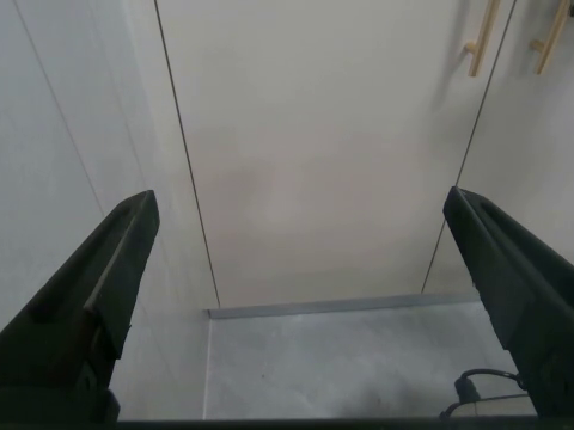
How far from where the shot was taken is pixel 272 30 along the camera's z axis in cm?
43.4

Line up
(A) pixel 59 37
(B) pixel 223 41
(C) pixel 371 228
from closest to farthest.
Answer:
(A) pixel 59 37, (B) pixel 223 41, (C) pixel 371 228

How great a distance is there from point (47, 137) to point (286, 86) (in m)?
0.305

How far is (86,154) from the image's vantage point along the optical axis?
0.287m

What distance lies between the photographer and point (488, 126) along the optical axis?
0.546 m

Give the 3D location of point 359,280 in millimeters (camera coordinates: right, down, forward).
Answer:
(136, 123, 736)

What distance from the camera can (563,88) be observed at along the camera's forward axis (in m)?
0.522

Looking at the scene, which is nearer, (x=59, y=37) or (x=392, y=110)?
(x=59, y=37)

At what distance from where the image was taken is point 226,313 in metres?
0.817

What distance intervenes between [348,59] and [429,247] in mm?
380

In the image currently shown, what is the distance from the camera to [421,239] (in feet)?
2.231

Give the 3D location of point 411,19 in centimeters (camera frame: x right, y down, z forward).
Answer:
(14.1, -22.1, 44.5)

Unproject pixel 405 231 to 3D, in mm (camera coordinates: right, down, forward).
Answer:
(200, 28, 663)

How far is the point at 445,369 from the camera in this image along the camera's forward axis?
30.04 inches

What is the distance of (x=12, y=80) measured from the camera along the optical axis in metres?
0.204

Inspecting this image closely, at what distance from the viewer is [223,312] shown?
31.96 inches

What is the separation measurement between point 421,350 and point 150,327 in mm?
575

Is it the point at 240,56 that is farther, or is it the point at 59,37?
the point at 240,56

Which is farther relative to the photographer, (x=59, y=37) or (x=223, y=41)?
(x=223, y=41)

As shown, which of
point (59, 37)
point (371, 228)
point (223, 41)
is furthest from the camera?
point (371, 228)

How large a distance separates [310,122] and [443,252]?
0.369 m

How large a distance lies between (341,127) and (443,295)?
497mm

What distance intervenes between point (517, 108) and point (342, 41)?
0.266 metres
